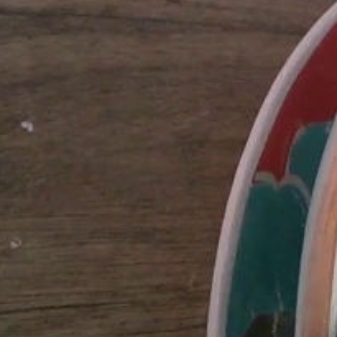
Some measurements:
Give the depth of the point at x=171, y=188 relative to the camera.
Its depth is about 18.4 cm.
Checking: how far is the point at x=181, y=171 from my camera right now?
18.5 cm, roughly.
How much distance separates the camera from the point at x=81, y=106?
18.0 cm from the camera.
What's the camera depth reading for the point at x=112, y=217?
I'd say 17.9 cm.
